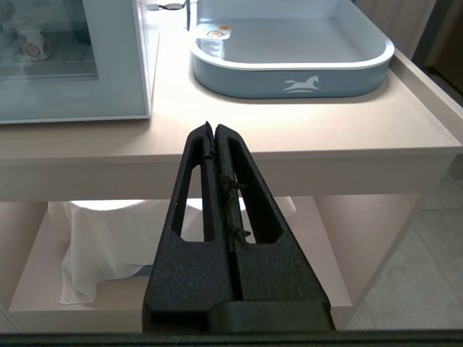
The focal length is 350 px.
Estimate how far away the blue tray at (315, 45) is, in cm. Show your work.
True span ≈ 33.5 cm
Opposite edges: (190, 48), (392, 44)
Span in pixels = √((392 - 190)² + (48 - 44)²) = 202 px
Distance from the camera = focal length × true span / span in pixels = 350 × 33.5 / 202 = 58.0 cm
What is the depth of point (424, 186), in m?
0.535
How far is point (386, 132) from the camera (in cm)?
49.5
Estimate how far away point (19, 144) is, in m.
0.493
